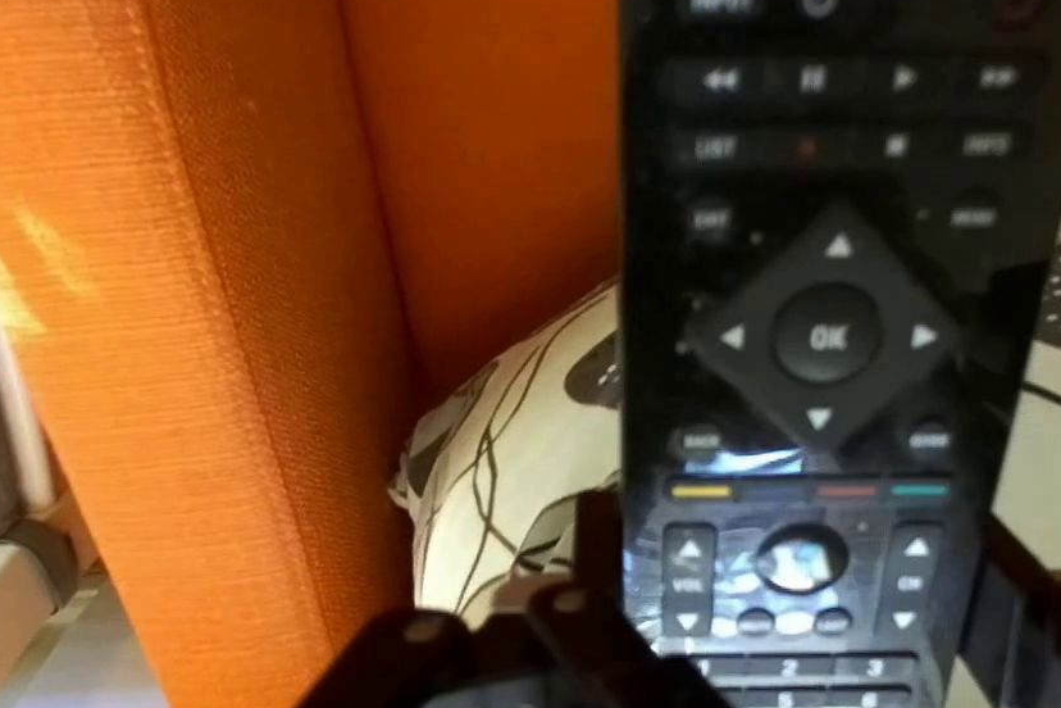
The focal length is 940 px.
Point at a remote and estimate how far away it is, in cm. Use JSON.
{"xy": [855, 100], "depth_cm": 10.7}
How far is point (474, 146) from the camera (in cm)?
47.9
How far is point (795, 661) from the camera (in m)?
0.148
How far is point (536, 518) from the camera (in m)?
0.328
